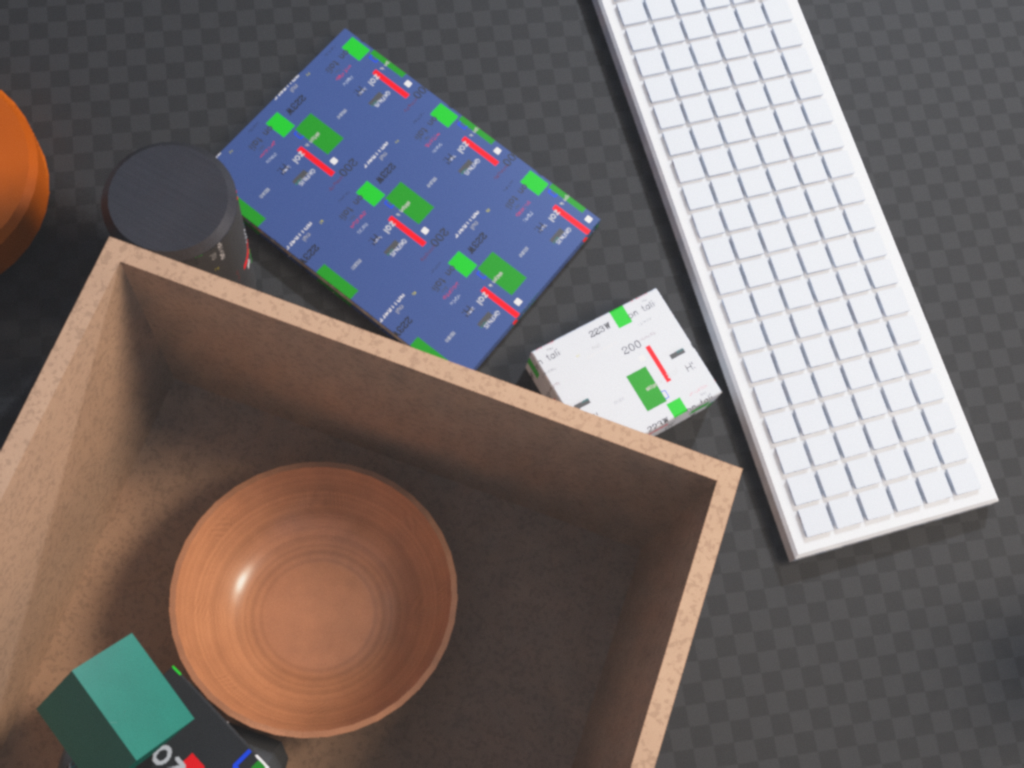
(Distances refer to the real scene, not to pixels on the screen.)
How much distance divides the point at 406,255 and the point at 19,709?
0.33 meters

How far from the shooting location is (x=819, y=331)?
0.76 m

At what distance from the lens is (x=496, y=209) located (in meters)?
0.77

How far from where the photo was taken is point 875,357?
75.6 cm

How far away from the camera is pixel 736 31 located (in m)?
0.82

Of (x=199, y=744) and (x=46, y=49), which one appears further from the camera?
(x=46, y=49)

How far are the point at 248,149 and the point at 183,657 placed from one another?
30.6 centimetres

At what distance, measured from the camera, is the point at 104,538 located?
0.69 metres

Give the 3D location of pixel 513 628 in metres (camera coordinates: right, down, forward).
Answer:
(0.001, 0.134, 0.697)

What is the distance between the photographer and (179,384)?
0.72m

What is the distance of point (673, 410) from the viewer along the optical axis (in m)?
0.72

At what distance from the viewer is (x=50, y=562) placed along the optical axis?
2.031ft

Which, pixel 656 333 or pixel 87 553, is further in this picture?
pixel 656 333

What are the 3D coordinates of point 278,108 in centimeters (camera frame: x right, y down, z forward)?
(-14.2, -16.7, 77.0)

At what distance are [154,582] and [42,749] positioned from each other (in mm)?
100

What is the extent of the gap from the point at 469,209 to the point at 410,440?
0.542ft

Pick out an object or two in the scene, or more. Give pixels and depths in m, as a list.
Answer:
- block (114, 709): 0.523 m
- can (179, 209): 0.624 m

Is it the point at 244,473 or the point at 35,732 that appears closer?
the point at 35,732
